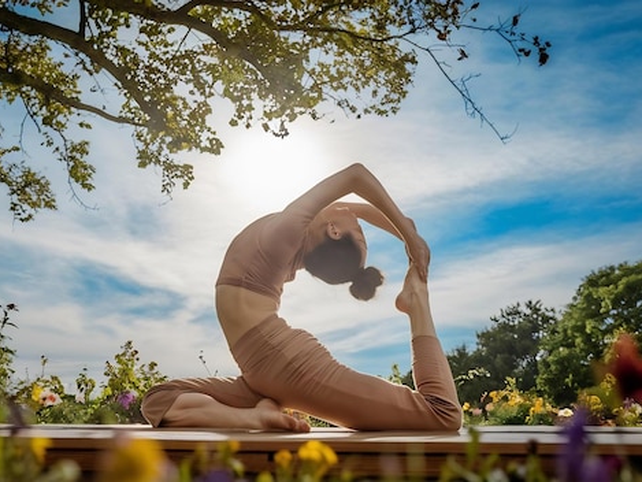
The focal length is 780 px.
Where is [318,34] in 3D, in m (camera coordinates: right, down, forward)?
(-0.04, -2.65, 10.08)

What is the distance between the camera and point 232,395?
4.51 meters

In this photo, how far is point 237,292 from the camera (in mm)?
4381

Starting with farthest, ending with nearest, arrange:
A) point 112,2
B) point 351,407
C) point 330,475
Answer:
point 112,2, point 351,407, point 330,475

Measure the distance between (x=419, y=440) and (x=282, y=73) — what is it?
7579mm

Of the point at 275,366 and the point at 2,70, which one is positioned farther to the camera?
the point at 2,70

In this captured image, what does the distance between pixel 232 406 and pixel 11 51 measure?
10128mm

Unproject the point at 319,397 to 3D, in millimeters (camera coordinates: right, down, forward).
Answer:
(-8, 823, 4110)

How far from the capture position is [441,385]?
422cm

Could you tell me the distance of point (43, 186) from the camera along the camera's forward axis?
13.7 metres

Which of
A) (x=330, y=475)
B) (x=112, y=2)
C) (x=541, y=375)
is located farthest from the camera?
(x=541, y=375)

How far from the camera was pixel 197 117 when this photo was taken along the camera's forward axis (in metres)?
11.2

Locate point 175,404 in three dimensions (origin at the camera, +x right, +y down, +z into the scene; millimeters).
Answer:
(-808, 911, 4321)

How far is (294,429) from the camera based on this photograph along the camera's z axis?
3.83 metres

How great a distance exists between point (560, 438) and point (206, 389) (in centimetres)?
211

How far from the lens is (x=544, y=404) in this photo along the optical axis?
29.9 feet

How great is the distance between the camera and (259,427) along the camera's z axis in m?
3.90

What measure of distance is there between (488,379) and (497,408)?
92.7 ft

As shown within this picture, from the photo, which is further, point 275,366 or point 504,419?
point 504,419

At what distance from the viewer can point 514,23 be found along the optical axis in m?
8.49

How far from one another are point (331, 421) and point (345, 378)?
12.4 inches

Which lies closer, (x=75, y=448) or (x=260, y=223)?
(x=75, y=448)

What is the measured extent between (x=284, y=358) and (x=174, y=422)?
0.74m
